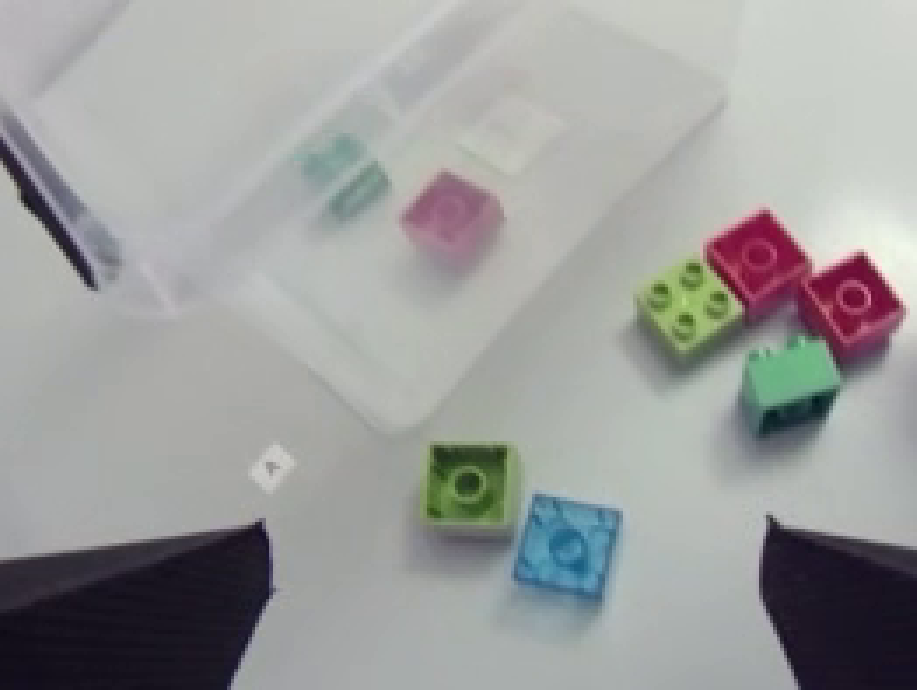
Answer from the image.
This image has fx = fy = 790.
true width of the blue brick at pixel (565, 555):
3.0 centimeters
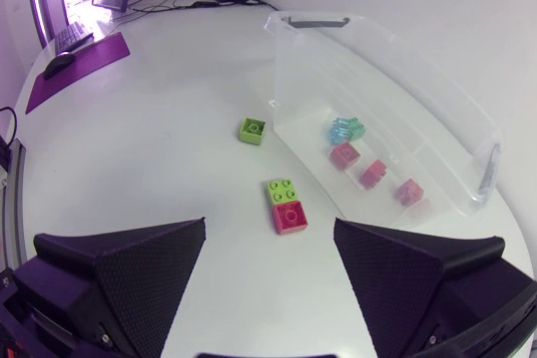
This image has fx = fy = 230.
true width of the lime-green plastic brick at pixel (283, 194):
3.2 centimeters
